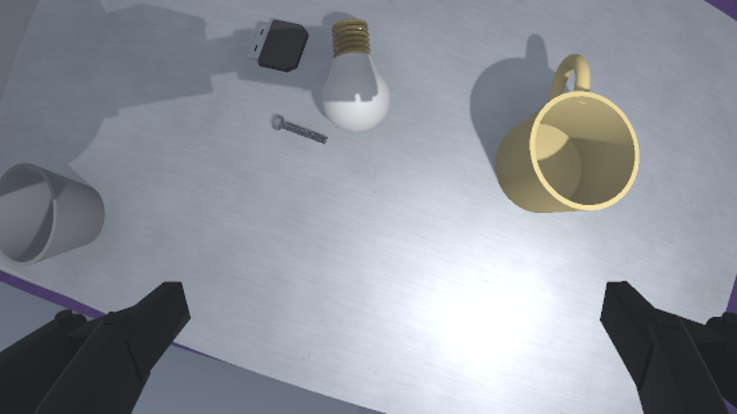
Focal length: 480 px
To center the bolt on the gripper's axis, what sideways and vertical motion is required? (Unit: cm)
Translate 8.5 cm to the left and 0.3 cm up.
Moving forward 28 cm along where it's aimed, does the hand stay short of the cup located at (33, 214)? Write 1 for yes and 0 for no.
0
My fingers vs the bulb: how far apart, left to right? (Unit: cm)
Looks like 3.8 cm to the left.
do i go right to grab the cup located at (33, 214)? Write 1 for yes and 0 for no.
0
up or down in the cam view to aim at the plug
Up from the camera's view.
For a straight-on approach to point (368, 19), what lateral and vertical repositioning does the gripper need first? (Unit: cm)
It needs 3.7 cm to the left and 8.2 cm up.
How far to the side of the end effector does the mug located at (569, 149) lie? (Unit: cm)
11.5 cm to the right, more or less.
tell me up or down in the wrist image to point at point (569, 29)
Direction: up.
